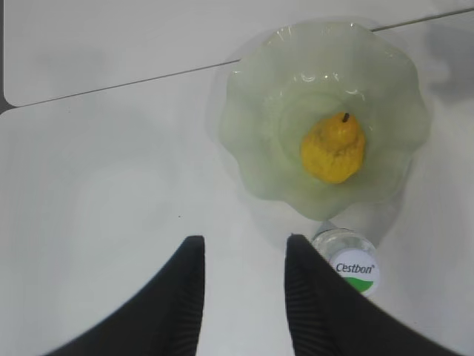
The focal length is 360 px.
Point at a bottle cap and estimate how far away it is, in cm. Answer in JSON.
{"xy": [354, 268], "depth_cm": 23.7}
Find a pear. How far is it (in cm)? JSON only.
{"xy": [333, 148], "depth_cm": 36.3}
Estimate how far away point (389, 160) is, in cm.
38.3
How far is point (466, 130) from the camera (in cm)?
41.0
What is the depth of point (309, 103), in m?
0.448
